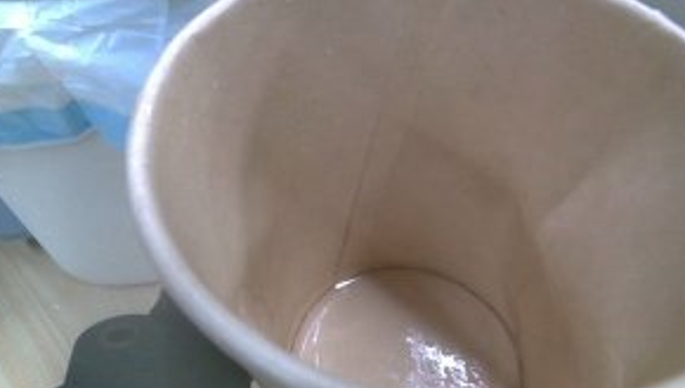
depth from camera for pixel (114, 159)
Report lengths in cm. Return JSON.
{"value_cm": 24.7}
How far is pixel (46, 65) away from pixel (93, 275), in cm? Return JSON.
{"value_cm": 20.5}
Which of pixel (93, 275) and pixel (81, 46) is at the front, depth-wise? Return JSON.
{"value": "pixel (81, 46)"}
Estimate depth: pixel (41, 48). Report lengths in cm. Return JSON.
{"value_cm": 17.4}
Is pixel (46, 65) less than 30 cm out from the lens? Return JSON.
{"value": true}
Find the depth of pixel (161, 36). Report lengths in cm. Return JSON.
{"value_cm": 18.7}
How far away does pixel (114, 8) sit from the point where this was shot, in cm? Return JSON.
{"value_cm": 17.8}
